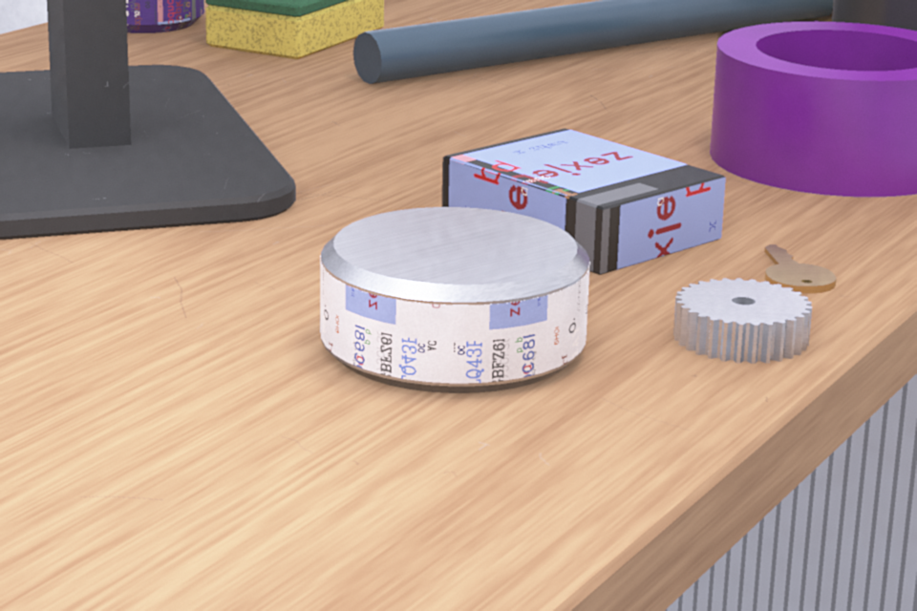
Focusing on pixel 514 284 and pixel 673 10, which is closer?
pixel 514 284

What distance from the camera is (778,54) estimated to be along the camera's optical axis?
2.906 ft

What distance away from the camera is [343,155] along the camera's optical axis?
86.1 cm

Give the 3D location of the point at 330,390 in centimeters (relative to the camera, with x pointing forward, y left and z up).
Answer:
(61.9, 3.9, -2.6)

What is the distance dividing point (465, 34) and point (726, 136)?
187 mm

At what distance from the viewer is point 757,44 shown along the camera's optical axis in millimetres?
868

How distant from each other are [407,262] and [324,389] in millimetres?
47

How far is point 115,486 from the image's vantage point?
553 millimetres

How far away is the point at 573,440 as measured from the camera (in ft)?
1.931

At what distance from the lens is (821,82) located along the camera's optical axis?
0.808m

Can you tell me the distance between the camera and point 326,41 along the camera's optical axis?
1.038m

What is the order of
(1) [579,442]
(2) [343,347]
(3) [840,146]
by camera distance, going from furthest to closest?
(3) [840,146] > (2) [343,347] > (1) [579,442]

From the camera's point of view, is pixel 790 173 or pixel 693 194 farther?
pixel 790 173

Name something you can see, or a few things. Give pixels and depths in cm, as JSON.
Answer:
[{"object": "gear", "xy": [742, 321], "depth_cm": 64.6}]

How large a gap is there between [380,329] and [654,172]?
181 mm

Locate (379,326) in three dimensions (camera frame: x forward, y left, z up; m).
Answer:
(0.615, 0.024, -0.006)

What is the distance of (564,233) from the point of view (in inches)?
25.83

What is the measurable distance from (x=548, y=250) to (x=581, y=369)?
0.039 m
